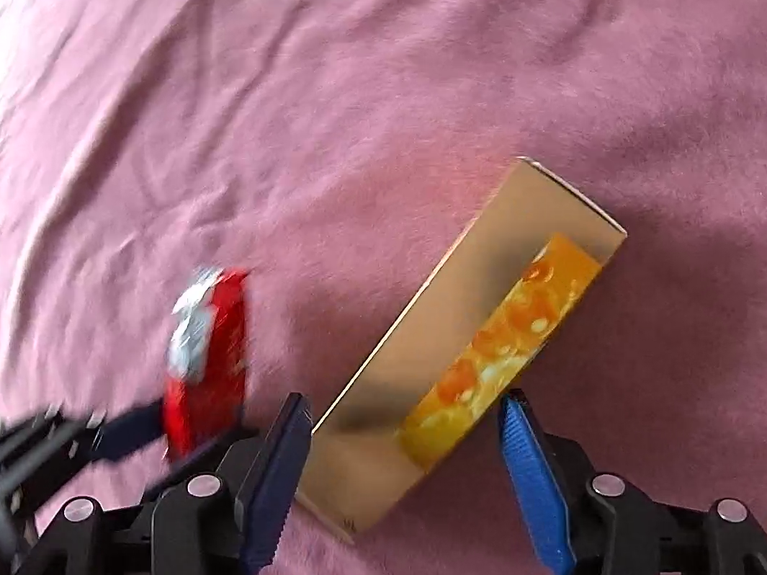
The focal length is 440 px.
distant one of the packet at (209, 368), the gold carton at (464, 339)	the packet
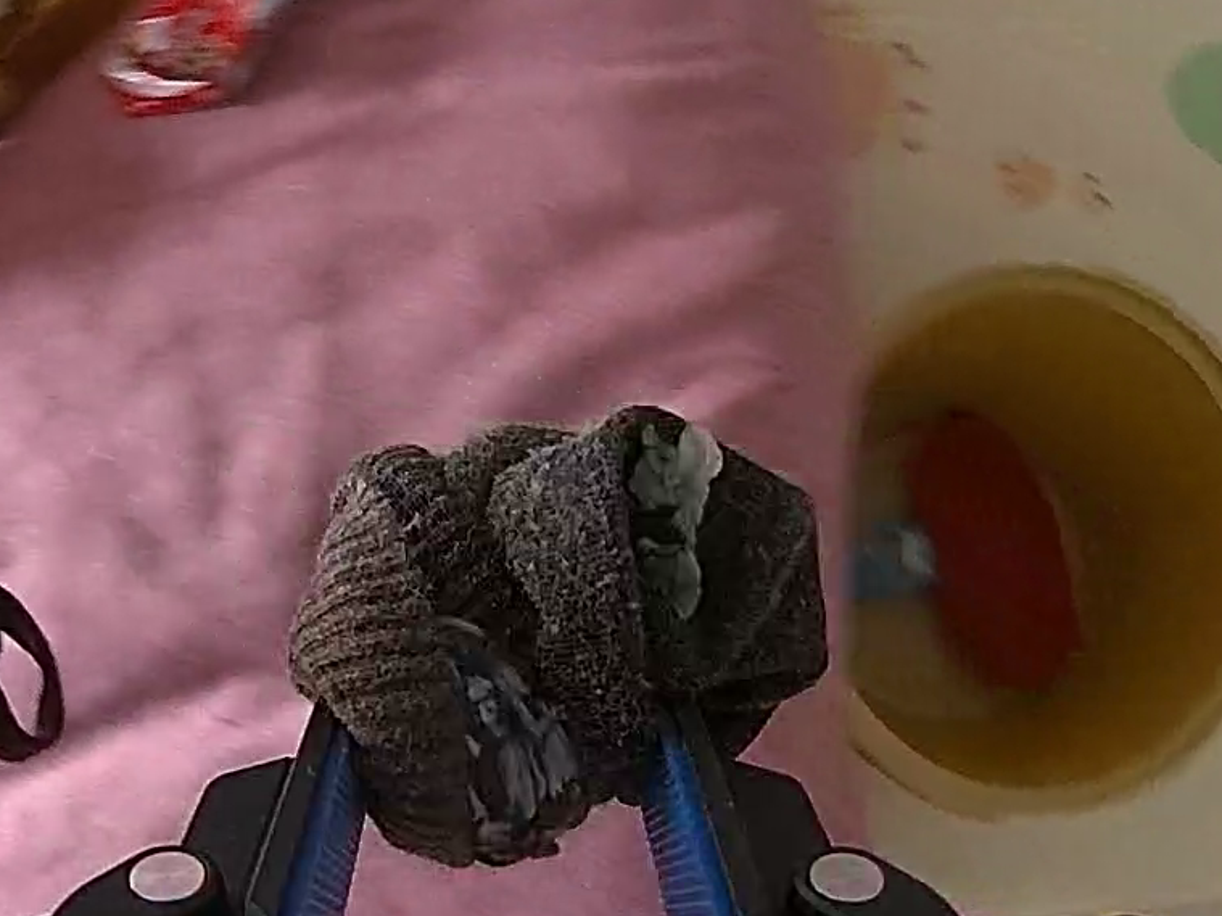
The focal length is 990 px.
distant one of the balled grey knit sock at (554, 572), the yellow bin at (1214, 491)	the yellow bin
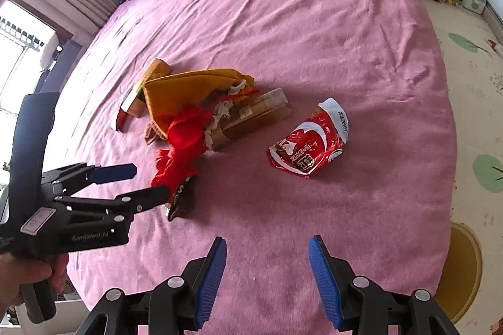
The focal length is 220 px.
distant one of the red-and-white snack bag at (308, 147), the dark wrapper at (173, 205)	the dark wrapper
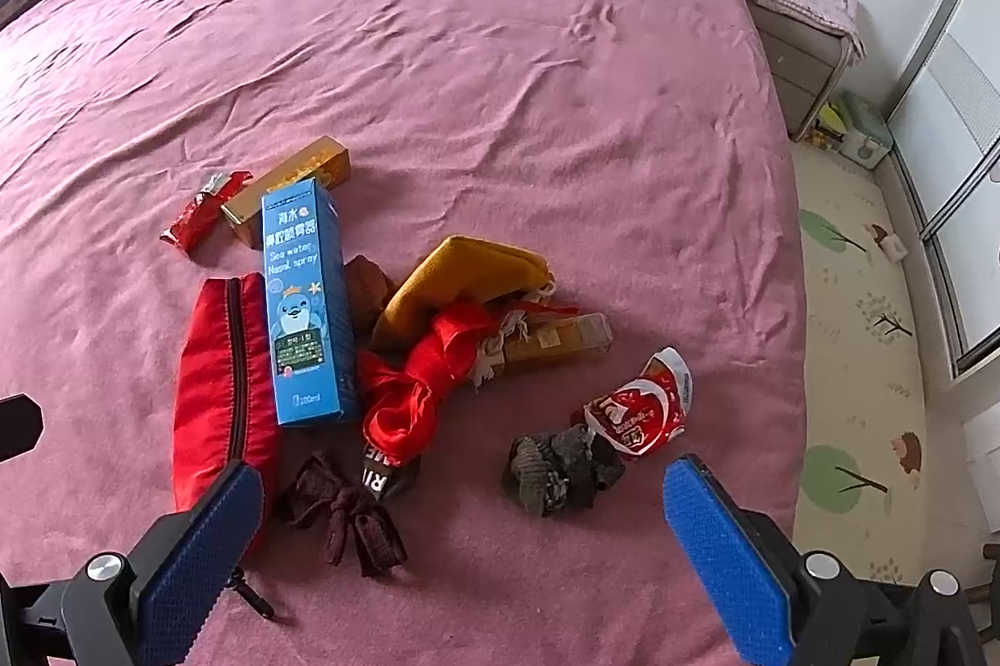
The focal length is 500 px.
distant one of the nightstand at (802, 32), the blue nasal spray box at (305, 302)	the nightstand
